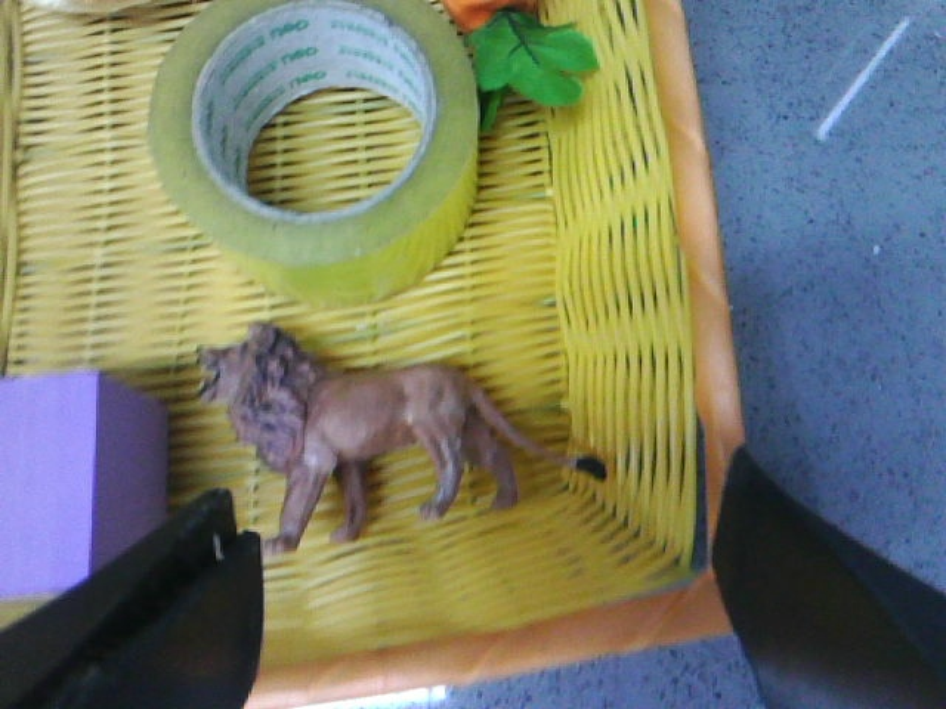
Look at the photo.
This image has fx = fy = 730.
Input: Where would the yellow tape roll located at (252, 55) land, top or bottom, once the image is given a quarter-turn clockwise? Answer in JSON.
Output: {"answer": "top"}
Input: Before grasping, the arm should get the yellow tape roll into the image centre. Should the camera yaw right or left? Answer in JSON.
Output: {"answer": "left"}
